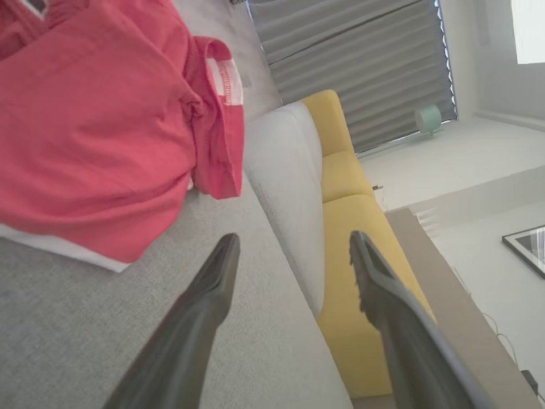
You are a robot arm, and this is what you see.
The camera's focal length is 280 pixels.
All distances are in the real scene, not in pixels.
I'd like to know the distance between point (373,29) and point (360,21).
17.7 cm
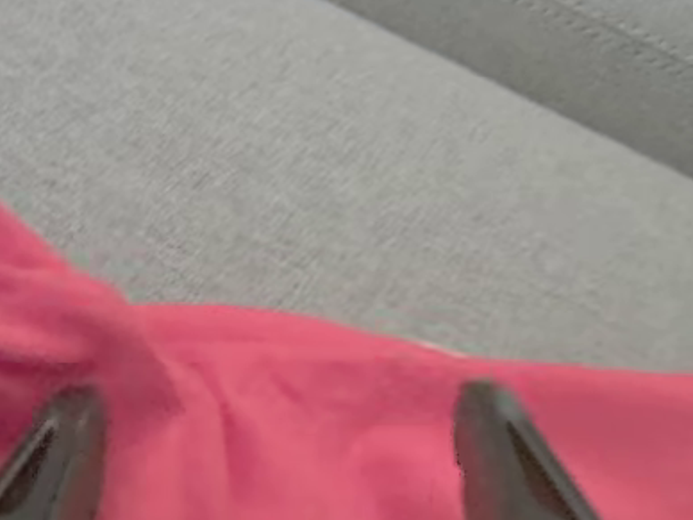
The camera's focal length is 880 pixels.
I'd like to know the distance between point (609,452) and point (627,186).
12.6 cm
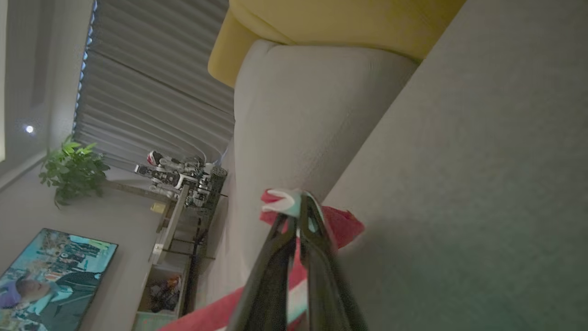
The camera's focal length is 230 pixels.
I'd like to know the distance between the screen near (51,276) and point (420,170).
297.4 cm
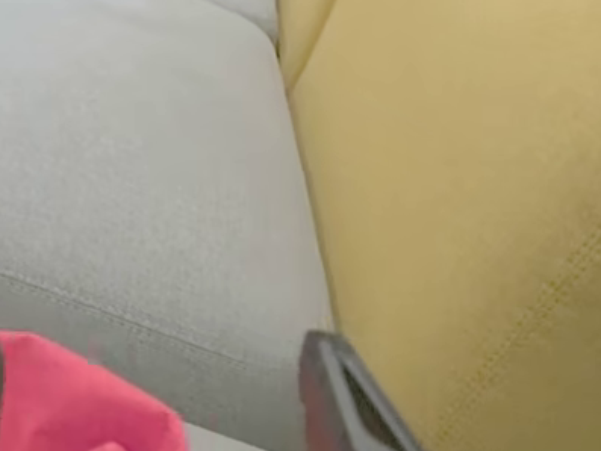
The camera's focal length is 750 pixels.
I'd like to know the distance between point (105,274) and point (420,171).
28.9 cm
